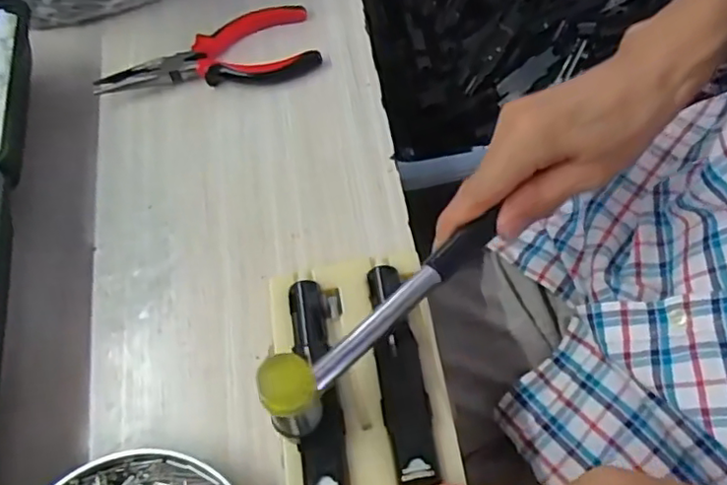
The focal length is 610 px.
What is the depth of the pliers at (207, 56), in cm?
44.4
